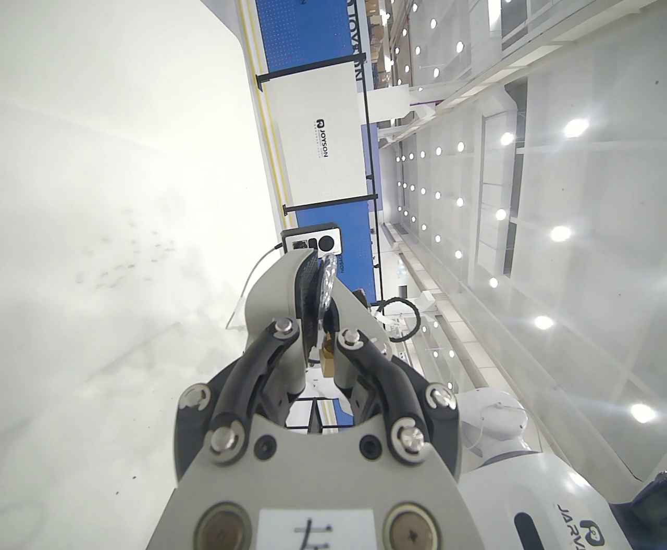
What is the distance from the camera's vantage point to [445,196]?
249.68 inches

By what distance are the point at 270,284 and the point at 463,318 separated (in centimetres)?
695.8

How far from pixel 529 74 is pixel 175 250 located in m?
5.902

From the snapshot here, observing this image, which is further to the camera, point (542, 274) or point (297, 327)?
point (542, 274)

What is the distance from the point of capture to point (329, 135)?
103.28 inches

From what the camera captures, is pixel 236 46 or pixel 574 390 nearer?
pixel 236 46

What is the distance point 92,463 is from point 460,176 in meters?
6.994

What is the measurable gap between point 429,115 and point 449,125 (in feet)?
2.006

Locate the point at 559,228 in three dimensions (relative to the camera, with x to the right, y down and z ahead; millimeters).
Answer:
(3696, -732, 3705)

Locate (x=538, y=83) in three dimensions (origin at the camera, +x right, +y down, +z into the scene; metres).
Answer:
(3.422, -3.056, 3.620)

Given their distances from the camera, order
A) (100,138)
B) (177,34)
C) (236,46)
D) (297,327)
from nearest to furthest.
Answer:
(297,327) → (100,138) → (177,34) → (236,46)

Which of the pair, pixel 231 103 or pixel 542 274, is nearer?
pixel 231 103

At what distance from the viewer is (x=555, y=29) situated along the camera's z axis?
9.221 ft

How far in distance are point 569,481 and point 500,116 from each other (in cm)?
607.4

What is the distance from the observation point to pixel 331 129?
2.595 m

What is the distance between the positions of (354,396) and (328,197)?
2.997 m

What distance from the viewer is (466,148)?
5.395 m

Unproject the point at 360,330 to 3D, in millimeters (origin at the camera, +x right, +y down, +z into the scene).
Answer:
(14, 21, 96)

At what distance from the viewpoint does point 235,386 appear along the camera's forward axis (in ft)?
0.237

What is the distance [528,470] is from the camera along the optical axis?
35.8 cm

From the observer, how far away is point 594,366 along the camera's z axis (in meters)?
3.340

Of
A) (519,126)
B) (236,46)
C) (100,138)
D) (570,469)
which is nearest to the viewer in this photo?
(100,138)

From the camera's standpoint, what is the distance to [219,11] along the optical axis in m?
1.821
